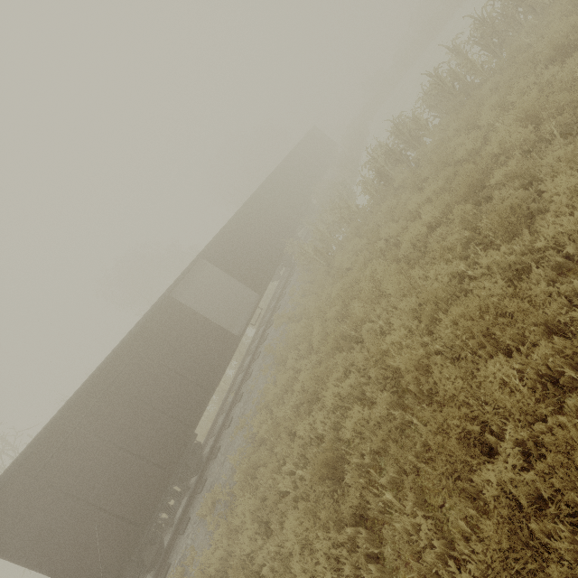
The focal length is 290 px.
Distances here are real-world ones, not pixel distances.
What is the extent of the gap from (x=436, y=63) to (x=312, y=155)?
38.3ft

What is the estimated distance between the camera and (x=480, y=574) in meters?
2.59

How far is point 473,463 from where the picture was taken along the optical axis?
3.02 m

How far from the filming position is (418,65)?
29.4m

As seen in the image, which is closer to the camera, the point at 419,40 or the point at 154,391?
the point at 154,391

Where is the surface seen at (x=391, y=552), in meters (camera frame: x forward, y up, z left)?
(3.57, -3.26, -1.27)

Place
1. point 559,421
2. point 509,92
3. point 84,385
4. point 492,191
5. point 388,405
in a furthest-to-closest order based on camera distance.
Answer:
point 84,385 > point 509,92 > point 492,191 > point 388,405 > point 559,421

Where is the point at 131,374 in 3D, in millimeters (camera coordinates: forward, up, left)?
(9508, -2808, 5185)

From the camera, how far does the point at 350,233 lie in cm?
1252

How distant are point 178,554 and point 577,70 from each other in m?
14.4

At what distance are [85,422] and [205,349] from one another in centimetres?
421

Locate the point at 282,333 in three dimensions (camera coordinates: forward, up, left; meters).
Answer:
(12.48, -1.93, 0.29)

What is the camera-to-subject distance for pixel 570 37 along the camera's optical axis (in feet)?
19.7

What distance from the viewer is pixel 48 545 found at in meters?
6.67

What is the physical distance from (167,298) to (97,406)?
14.6 feet

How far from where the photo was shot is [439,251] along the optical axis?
5.41 m

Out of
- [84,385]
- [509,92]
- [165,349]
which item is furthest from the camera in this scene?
[165,349]

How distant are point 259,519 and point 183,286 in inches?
471

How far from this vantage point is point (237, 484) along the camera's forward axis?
7.46m

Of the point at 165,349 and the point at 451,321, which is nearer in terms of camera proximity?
the point at 451,321

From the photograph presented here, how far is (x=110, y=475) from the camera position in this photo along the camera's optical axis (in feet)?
25.9

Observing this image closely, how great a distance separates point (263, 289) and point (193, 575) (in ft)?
34.2
